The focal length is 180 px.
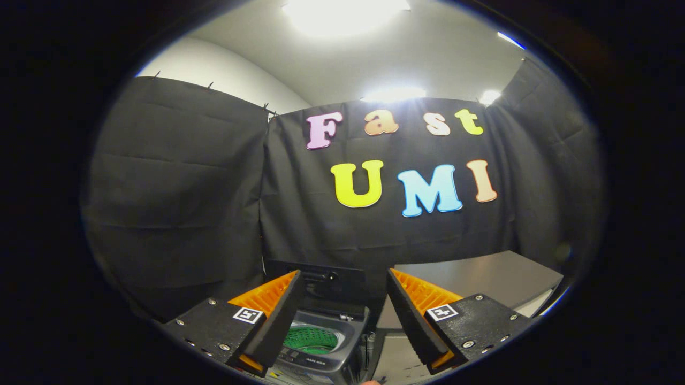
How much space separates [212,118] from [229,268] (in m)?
1.020

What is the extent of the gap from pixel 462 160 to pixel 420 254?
68.2 centimetres

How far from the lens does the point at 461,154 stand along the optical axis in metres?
0.879

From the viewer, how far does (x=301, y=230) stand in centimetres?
99.8

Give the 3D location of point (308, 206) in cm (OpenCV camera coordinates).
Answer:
(-23.4, 4.9, 103.1)

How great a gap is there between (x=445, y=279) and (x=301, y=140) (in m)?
1.191

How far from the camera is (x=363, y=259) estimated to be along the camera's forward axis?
0.956 metres

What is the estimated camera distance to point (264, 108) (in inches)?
46.82

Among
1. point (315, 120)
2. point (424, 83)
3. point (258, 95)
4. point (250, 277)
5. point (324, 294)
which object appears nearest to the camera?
point (324, 294)

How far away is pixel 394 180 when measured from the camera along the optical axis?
39.36 inches

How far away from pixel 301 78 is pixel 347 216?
2.273 meters

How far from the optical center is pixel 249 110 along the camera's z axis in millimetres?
1034

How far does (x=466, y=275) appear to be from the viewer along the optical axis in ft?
0.988

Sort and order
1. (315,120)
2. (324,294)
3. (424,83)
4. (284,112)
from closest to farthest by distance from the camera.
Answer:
(324,294), (315,120), (284,112), (424,83)

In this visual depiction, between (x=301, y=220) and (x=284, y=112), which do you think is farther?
(x=284, y=112)

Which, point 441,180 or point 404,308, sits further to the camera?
point 441,180

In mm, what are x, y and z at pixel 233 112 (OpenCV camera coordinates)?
(-802, -702, 889)

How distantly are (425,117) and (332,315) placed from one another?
4.425 ft

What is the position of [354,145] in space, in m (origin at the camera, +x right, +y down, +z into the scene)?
(0.042, -0.403, 1.097)

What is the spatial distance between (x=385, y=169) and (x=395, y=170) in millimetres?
59

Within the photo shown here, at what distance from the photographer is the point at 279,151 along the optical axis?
3.628 feet

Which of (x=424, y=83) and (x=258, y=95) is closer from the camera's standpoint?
(x=258, y=95)

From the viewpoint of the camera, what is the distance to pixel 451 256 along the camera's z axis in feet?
2.677
